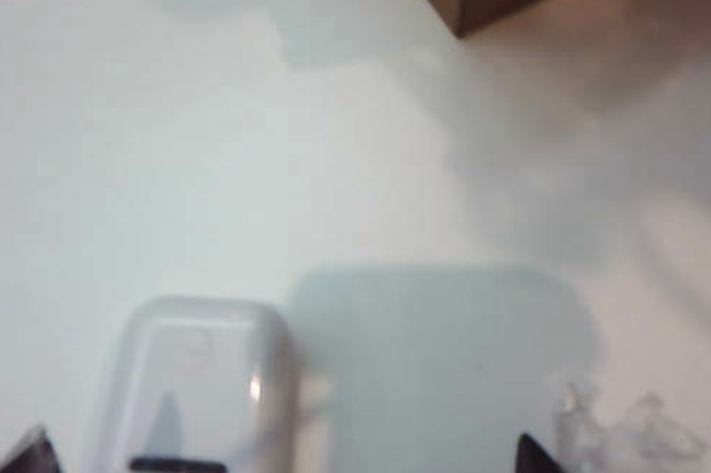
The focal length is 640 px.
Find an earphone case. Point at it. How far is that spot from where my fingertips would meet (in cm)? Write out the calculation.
Where the fingertips would meet: at (282, 460), depth ≈ 9.5 cm
Earphone case: at (194, 415), depth ≈ 15.2 cm
Forward = object depth - fingertip depth = 15.2 - 9.5 = 5.7 cm
Right of the fingertips ≈ -2.6 cm
Down from the fingertips ≈ 1.2 cm
Straight-line distance = sqrt(forward^2 + right^2 + down^2) = sqrt(5.7^2 + (-2.6)^2 + 1.2^2) = 6.4 cm
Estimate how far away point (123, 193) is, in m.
0.201
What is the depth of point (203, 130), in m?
0.210
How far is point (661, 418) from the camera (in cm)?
17.1
